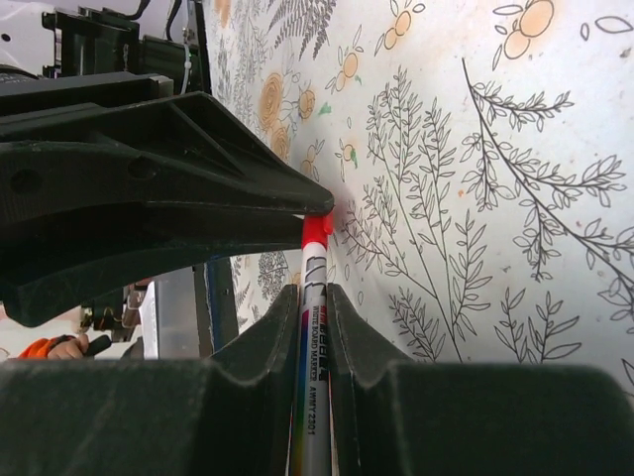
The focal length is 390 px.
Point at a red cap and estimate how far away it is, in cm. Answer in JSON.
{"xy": [318, 227], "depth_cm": 16.7}
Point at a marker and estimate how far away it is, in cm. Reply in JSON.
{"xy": [311, 409], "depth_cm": 10.1}
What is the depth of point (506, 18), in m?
0.117
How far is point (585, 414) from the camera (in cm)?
3.2
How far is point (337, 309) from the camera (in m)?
0.117
